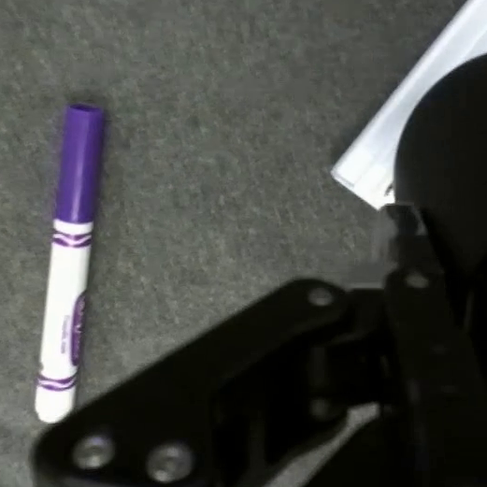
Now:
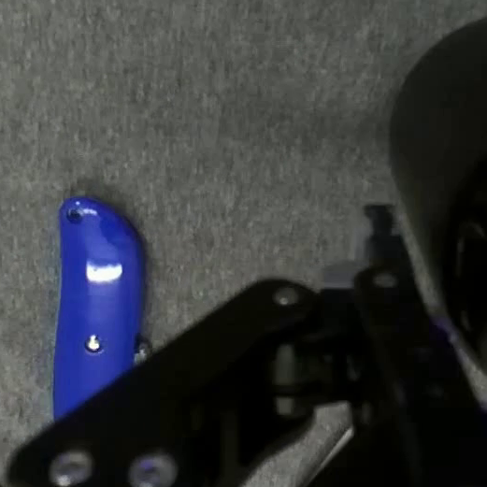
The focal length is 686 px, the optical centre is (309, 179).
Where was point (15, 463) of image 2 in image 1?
on the gripper
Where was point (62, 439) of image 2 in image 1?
on the gripper
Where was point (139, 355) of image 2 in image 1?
out of view
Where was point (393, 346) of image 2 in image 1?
on the gripper
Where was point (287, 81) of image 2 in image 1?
out of view
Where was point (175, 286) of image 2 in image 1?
out of view
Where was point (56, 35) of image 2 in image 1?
out of view
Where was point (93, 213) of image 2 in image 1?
out of view
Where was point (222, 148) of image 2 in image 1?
out of view
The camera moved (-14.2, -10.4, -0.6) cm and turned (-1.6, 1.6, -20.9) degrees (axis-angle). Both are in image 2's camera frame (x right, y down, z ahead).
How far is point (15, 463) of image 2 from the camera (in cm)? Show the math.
Match in image 1: it moves with the camera, so can't triangulate
Depth: about 8.2 cm
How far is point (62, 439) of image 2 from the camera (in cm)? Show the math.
Match in image 1: it moves with the camera, so can't triangulate
Depth: about 8.6 cm
